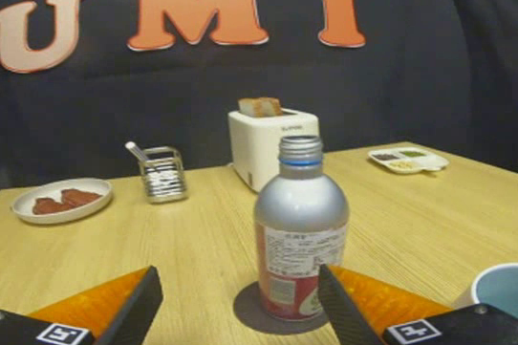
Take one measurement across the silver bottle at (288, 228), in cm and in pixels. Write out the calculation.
Real span ≈ 6.2 cm
Opposite edges: (255, 228), (346, 228)
Span in the image = 346 − 255 = 91 px
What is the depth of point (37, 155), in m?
0.683
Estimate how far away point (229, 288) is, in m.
0.277
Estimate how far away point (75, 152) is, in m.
0.693
